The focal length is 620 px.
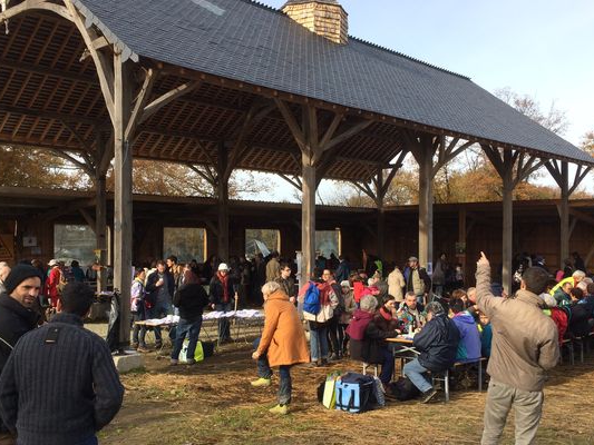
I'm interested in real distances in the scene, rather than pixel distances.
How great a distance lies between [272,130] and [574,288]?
10.7 metres

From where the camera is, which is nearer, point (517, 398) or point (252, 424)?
point (517, 398)

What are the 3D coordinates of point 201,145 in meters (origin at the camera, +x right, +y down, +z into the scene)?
(-2.72, -2.20, 17.45)

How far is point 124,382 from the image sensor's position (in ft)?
24.0

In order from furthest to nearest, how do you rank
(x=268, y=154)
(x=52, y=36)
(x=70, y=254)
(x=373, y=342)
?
(x=70, y=254), (x=268, y=154), (x=52, y=36), (x=373, y=342)

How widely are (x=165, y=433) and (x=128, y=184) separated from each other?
146 inches

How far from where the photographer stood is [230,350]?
31.7 feet

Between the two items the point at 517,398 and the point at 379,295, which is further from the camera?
the point at 379,295

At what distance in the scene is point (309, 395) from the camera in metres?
6.97

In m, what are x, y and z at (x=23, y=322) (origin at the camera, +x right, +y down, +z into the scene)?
(-1.41, 0.51, 3.15)

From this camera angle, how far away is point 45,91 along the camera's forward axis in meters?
13.7

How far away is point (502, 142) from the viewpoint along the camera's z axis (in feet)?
47.4

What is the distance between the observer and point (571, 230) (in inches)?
717

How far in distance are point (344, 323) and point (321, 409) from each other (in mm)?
2862

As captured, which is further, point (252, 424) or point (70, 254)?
point (70, 254)

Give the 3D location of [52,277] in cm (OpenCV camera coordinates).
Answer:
(-412, 93, 1031)

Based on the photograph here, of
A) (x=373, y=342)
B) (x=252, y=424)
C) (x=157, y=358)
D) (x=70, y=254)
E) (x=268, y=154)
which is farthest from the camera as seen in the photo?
(x=70, y=254)

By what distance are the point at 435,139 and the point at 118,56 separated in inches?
328

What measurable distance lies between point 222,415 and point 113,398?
3.65 metres

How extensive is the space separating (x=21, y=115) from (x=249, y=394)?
1023cm

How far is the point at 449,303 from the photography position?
806cm

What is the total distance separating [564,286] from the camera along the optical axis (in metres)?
10.1

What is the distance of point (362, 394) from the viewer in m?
6.30
